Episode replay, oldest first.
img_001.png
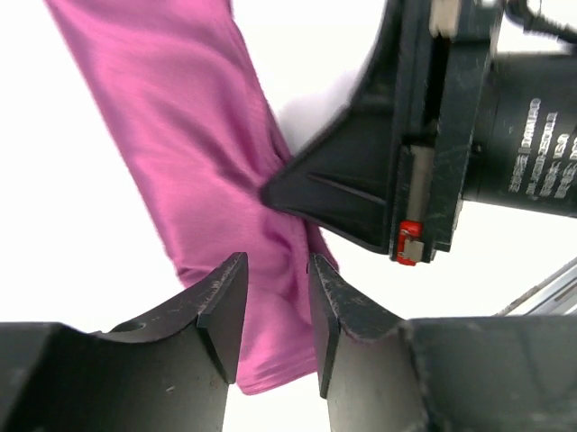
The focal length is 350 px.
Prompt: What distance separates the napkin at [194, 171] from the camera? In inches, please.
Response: 7.6

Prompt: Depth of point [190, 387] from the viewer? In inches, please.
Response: 2.7

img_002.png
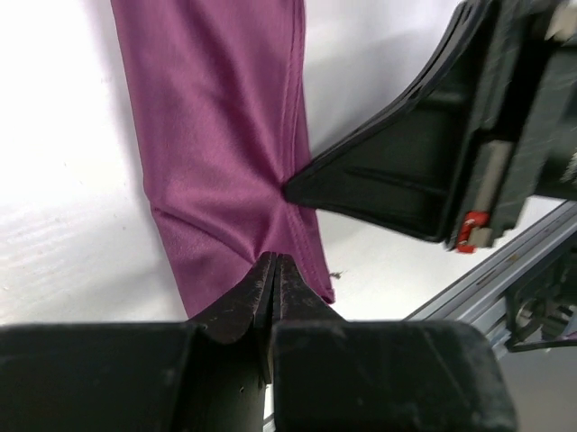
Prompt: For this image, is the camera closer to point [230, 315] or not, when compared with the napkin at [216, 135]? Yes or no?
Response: yes

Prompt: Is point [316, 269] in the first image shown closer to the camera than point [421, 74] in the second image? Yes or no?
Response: yes

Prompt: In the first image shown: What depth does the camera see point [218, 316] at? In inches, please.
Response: 3.6

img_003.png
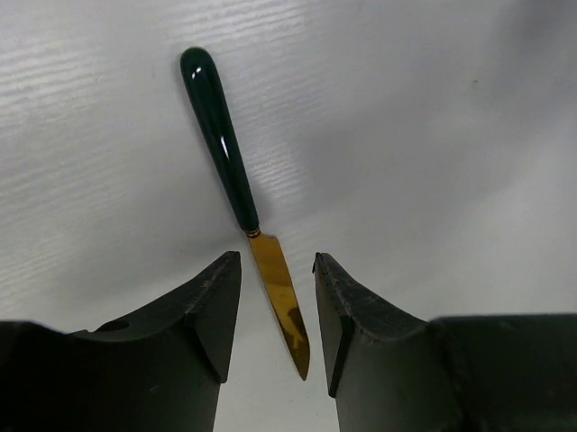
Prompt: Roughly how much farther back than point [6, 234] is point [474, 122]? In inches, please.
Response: 2.5

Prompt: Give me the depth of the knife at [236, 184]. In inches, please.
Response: 6.3

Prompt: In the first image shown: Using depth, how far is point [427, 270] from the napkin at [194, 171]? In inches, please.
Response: 6.7

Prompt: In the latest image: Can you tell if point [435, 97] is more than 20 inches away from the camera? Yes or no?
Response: no

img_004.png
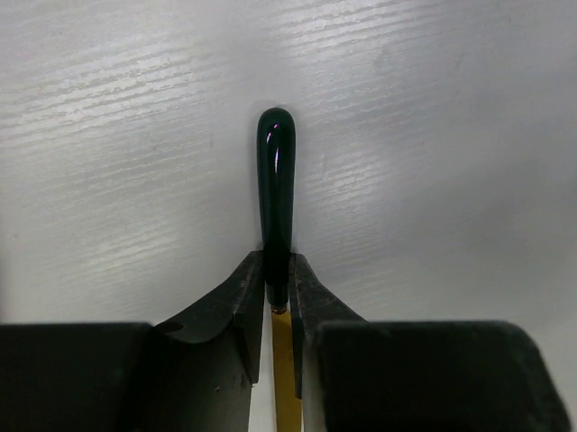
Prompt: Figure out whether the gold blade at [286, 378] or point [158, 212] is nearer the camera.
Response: point [158, 212]

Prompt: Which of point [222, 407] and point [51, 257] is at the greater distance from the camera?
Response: point [51, 257]

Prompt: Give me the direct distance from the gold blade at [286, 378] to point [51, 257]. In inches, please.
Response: 4.6

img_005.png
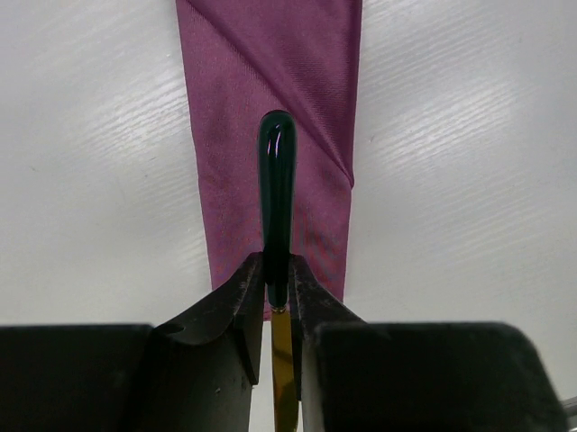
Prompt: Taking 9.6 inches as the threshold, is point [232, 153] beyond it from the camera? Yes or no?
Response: no

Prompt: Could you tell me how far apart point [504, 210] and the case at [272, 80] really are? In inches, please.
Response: 6.4

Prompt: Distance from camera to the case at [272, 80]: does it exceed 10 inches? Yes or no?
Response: no

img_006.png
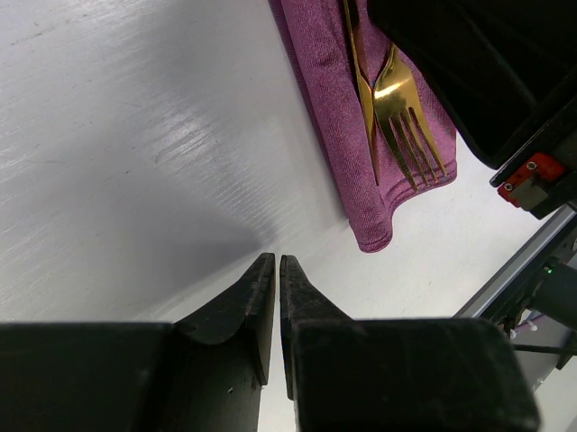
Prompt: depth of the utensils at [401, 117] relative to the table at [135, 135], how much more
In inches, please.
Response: 2.1

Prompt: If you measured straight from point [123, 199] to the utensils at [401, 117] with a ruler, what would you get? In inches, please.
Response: 4.9

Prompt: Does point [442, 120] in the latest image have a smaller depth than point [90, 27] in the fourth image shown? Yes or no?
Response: no

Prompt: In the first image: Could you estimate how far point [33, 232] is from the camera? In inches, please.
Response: 7.2

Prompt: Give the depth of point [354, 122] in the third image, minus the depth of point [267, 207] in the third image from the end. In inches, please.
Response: 1.7

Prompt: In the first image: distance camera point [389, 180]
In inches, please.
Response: 5.4

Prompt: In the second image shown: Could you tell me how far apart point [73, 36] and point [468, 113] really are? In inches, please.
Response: 6.2

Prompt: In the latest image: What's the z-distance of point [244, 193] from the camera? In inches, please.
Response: 5.6

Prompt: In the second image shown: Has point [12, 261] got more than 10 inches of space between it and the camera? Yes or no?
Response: no

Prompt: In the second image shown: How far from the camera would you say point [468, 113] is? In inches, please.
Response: 5.5

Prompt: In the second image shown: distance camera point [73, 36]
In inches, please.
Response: 5.3

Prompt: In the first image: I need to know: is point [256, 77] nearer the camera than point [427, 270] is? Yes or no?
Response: yes

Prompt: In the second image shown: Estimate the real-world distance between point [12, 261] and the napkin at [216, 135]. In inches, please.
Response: 3.9

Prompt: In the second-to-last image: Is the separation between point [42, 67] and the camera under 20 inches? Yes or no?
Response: yes

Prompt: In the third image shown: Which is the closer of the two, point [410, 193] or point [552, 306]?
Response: point [410, 193]

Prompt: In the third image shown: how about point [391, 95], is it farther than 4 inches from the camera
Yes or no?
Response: yes

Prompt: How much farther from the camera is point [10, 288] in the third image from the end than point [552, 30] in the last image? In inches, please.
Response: 2.3

